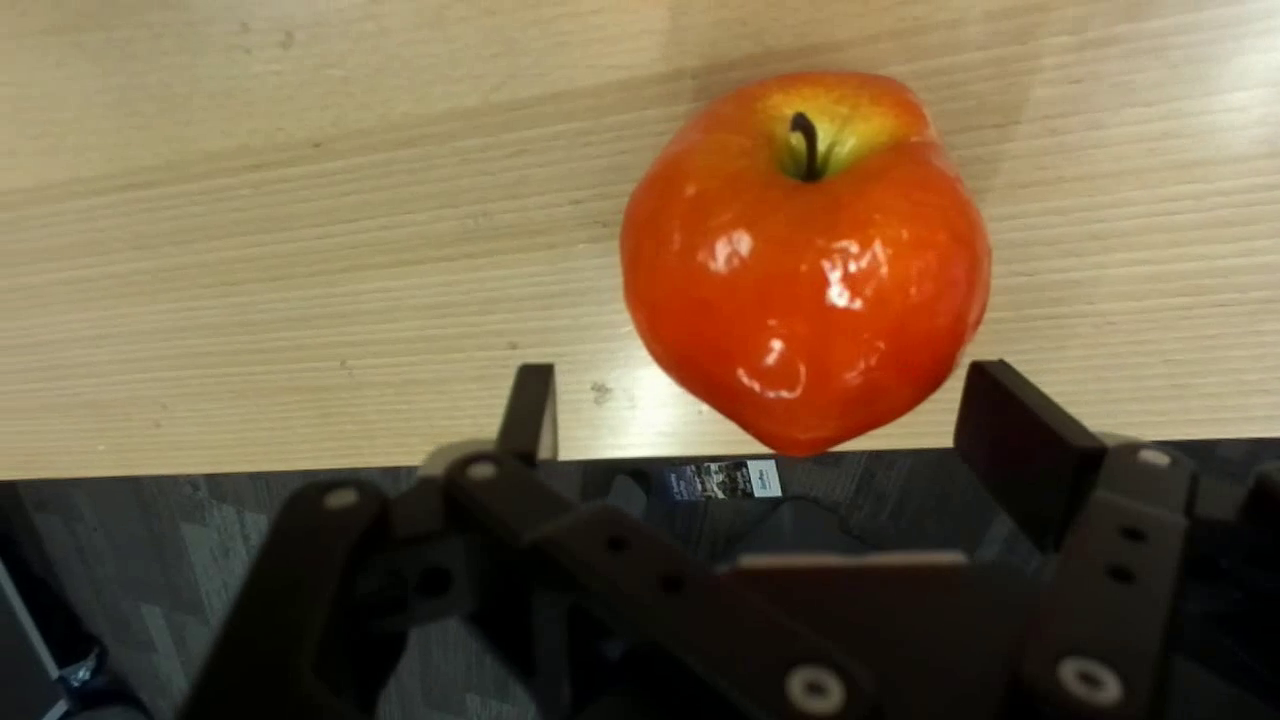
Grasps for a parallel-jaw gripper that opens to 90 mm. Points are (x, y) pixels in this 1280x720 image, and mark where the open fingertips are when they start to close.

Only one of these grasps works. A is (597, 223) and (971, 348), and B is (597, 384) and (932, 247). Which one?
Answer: A

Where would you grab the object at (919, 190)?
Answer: [[601, 261], [1016, 259]]

